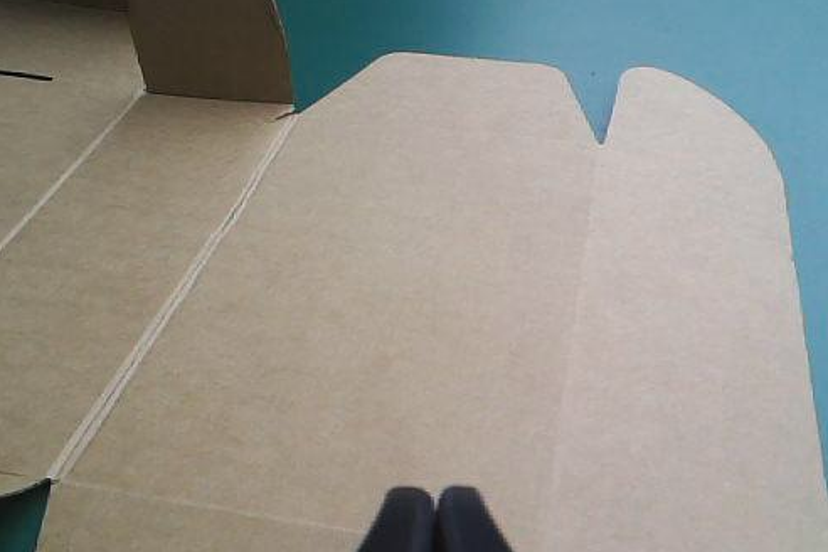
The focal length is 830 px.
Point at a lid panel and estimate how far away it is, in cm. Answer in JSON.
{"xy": [445, 285], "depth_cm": 39.5}
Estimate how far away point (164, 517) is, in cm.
30.3
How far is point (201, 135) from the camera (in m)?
0.485
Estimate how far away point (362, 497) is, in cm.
31.1
